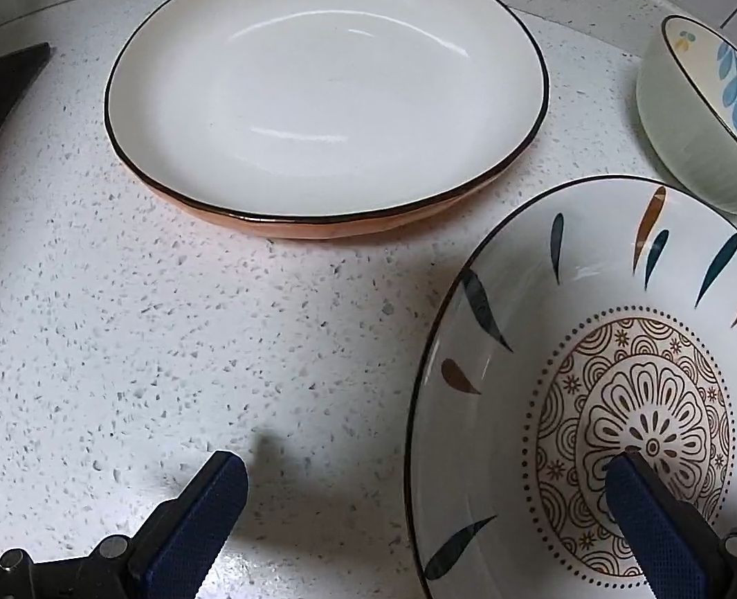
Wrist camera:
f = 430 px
1. Which of these is closer to the viewer: the spot at pixel <662, 555> or the spot at pixel <120, 330>?
The spot at pixel <662, 555>.
2. What is the depth value of the spot at pixel <677, 319>?
~16 centimetres.
3. Let me know the depth of the spot at pixel <113, 593>.
~5 centimetres.
4. Which sits in front relative to the camera, the spot at pixel <715, 558> or the spot at pixel <630, 154>?
The spot at pixel <715, 558>.
5. In this picture, how far from the camera is the spot at pixel <729, 352>?
~15 centimetres.
6. The spot at pixel <113, 593> and the spot at pixel <630, 154>: distance?
~27 centimetres.
7. Measure the spot at pixel <120, 330> to the spot at pixel <677, 319>, straight line.
~24 centimetres.
